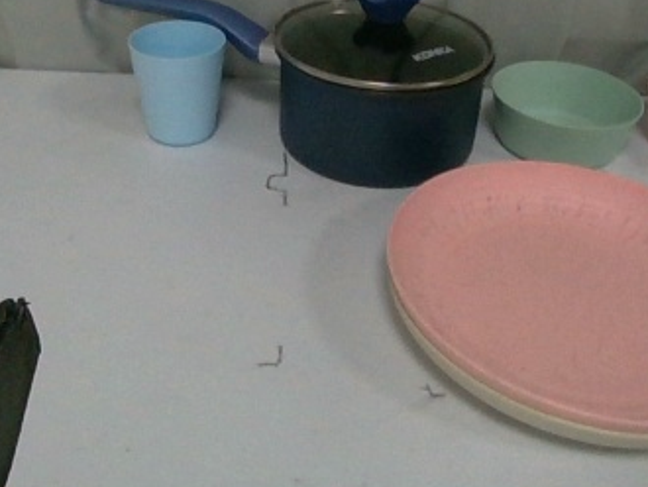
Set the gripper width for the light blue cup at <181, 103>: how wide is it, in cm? about 6.2 centimeters
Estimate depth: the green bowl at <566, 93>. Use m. about 0.679 meters
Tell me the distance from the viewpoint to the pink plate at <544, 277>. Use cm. about 48.7 centimeters
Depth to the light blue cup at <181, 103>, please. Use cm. about 60.8 centimeters
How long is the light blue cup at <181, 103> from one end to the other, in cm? about 10.3 centimeters
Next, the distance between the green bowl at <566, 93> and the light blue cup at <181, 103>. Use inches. about 13.1 inches
